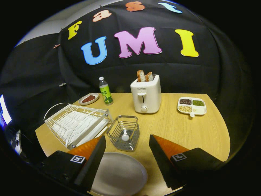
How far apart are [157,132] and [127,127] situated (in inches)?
4.31

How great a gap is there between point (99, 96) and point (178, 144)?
2.404 ft

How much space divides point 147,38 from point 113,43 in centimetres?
26.9

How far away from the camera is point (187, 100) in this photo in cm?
41.8

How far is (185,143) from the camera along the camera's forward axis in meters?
0.211

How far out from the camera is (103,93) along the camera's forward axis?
0.533 meters

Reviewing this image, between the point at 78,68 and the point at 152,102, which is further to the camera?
the point at 78,68

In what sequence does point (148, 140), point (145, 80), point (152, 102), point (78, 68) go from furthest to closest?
1. point (78, 68)
2. point (145, 80)
3. point (152, 102)
4. point (148, 140)

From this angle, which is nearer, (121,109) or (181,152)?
(181,152)

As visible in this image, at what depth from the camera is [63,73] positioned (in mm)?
888

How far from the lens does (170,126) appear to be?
0.307 meters

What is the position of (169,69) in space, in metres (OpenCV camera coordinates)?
(0.286, -0.245, 0.584)

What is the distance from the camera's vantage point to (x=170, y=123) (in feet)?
1.047

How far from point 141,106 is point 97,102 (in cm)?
39.2

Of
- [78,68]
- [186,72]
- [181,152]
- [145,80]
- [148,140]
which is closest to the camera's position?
[181,152]

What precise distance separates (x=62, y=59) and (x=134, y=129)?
1288 mm

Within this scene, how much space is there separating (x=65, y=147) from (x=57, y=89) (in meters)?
0.950

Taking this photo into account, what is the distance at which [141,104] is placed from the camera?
1.296 feet

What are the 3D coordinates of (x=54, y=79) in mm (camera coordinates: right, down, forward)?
(-961, -284, 789)

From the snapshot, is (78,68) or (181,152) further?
(78,68)

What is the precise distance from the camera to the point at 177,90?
64.1 cm

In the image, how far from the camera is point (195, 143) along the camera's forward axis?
0.192 meters

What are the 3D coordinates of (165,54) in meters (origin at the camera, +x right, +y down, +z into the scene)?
(0.254, -0.367, 0.536)
